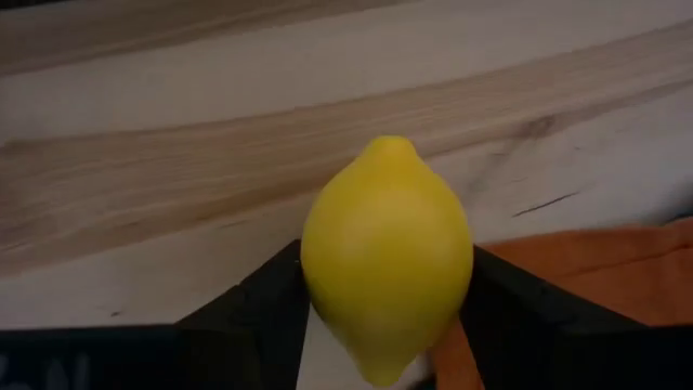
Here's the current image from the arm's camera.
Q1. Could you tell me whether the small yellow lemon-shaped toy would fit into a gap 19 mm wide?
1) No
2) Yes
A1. 1

